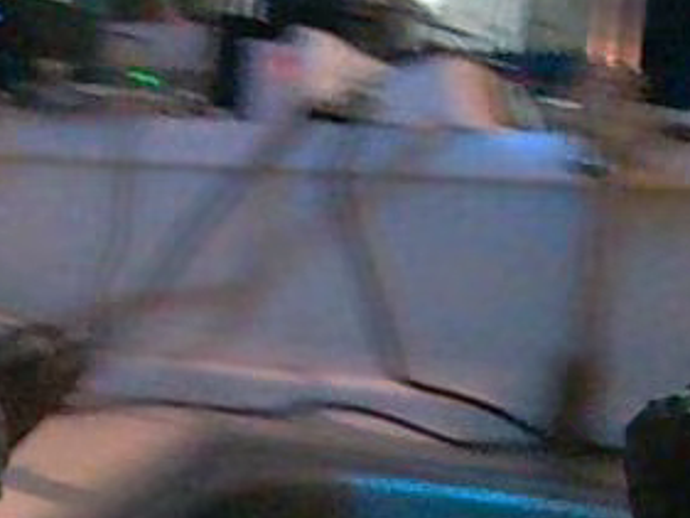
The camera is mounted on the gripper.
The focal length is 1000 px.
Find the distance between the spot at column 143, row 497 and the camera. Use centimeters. 61.6 centimeters
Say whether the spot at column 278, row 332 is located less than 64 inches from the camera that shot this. yes
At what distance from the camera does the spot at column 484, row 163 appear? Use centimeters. 70.8 centimeters
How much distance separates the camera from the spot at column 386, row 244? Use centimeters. 74.0 centimeters
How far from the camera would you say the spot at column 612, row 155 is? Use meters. 0.486 meters
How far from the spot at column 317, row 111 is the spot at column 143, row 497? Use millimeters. 313 millimeters
